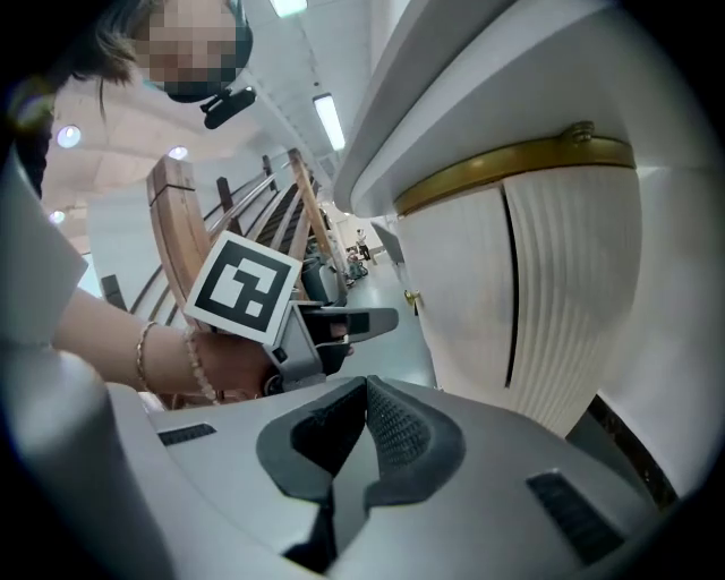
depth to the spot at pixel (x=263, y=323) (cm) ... 11.1
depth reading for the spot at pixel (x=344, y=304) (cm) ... 223.1
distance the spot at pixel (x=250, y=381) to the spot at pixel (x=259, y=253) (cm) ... 11.1
